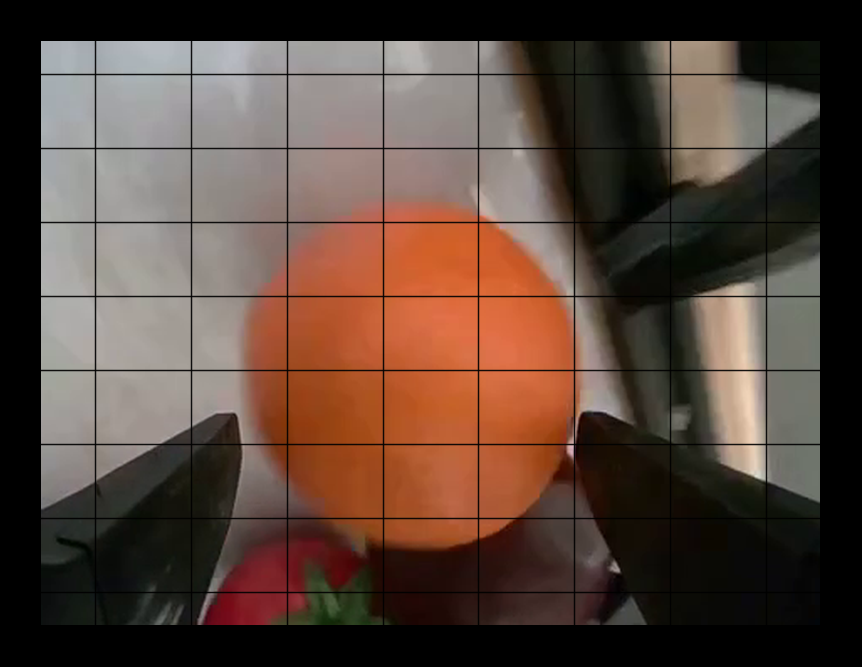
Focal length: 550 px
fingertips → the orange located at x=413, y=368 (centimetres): 2.1
